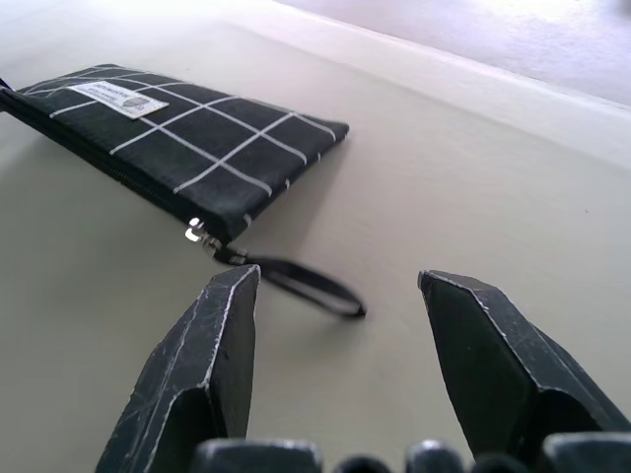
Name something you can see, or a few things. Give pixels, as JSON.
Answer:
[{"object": "pull strap", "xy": [307, 286]}]

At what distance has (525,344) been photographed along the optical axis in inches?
2.46

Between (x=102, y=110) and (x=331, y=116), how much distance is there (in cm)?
13.6

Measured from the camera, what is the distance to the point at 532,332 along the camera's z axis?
6.5 centimetres

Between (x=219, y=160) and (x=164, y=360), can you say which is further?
(x=219, y=160)

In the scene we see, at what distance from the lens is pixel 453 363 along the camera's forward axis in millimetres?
80

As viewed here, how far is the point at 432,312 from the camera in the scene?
93 mm

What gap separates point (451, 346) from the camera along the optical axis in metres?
0.081

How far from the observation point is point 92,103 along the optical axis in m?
0.218

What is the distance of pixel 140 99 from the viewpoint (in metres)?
0.231

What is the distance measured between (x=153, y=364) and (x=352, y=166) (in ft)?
0.592

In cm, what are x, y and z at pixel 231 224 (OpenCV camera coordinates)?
(-3.2, -0.5, 15.5)

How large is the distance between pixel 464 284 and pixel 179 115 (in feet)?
0.627

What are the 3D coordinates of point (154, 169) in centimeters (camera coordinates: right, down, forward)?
(-7.1, -3.0, 17.7)

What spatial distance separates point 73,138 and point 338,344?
166mm

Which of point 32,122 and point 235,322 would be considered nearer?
point 235,322

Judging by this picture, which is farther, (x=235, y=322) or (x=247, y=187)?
(x=247, y=187)

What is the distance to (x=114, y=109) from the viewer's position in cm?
21.6
